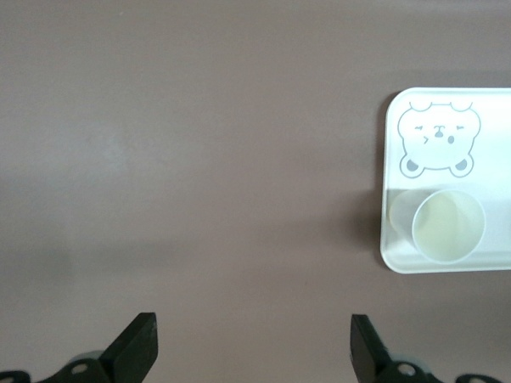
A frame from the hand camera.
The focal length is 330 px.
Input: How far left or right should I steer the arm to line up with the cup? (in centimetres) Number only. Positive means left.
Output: -21.8
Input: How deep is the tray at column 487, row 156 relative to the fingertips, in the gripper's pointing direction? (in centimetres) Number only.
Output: 24.6
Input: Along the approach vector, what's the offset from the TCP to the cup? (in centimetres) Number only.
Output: 24.3
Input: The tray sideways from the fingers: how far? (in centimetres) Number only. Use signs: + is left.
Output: -27.1
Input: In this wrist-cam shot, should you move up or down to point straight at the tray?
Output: up
